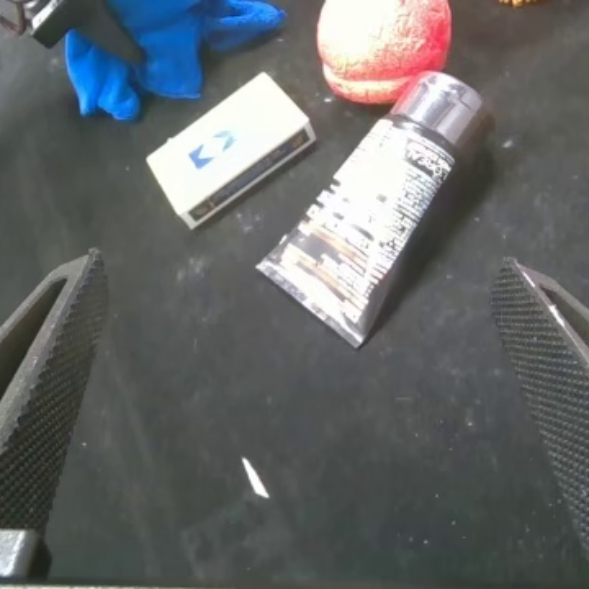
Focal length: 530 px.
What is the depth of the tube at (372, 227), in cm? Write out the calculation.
True size ≈ 12.9 cm
Endpoints: (306, 309), (479, 96)
Size in the image = √((479 - 306)² + (309 - 96)²) = 274 px
Depth = focal length · true size / size in the image = 530 · 12.9 / 274 = 25.0 cm
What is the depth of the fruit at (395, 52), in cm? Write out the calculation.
True size ≈ 6.8 cm
Endpoints: (318, 52), (447, 52)
Size in the image = 447 - 318 = 129 px
Depth = focal length · true size / size in the image = 530 · 6.8 / 129 = 27.9 cm
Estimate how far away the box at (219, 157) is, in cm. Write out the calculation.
True size ≈ 9.8 cm
Endpoints: (165, 197), (293, 103)
Size in the image = √((293 - 165)² + (197 - 103)²) = 159 px
Depth = focal length · true size / size in the image = 530 · 9.8 / 159 = 32.7 cm
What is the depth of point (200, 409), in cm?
27.8
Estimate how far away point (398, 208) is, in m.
0.249
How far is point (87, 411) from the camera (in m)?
0.307
